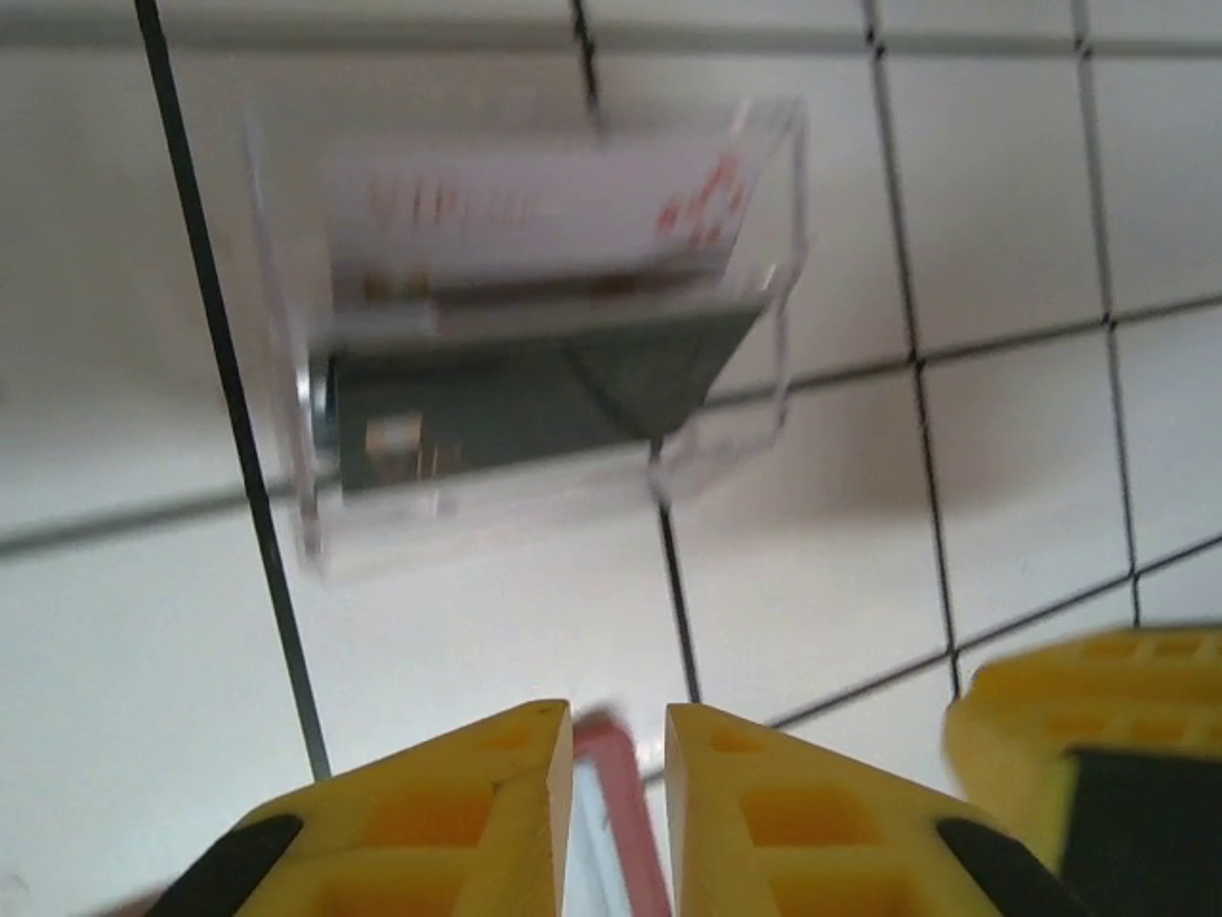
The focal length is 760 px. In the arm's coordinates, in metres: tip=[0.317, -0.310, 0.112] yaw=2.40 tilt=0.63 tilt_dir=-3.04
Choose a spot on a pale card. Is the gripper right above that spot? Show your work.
Pale card: pixel (545, 201)
Going straight down, the gripper lands at: (435, 598)
Offset right in the image ≈ 0.009 m
Offset up in the image ≈ 0.082 m
Image right, in the arm's axes = (cos(yaw), sin(yaw)) = (cos(2.40), sin(2.40)) = (-0.737, 0.675)
Image up, in the arm's axes = (-sin(yaw), cos(yaw)) = (-0.675, -0.737)
Move = offset right · image right + offset up · image up = 0.009 · (-0.737, 0.675) + 0.082 · (-0.675, -0.737) = (-0.062, -0.054) m
New position = tip + move = (0.317, -0.310) + (-0.062, -0.054) = (0.255, -0.364) m
Length of the move = √((-0.062)² + (-0.054)²) = 0.082 m
Lined up (within 0.02 m)? 0.082 ≥ 0.02, so no
